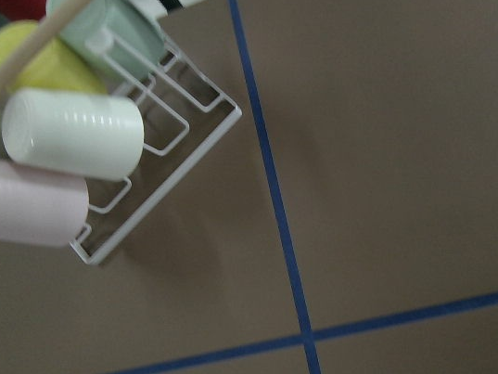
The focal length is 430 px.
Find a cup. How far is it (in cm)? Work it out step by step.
Pixel: (85, 135)
Edge pixels: (69, 171), (76, 93)
Size in pixels = √((76 − 69)² + (171 − 93)²) = 78 px
Real size ≈ 5.7 cm
Depth = focal length × real size ÷ size in pixels = 430 × 5.7 ÷ 78 = 31.4 cm
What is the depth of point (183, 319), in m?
0.427
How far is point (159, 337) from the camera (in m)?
0.430
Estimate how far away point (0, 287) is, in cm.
51.2
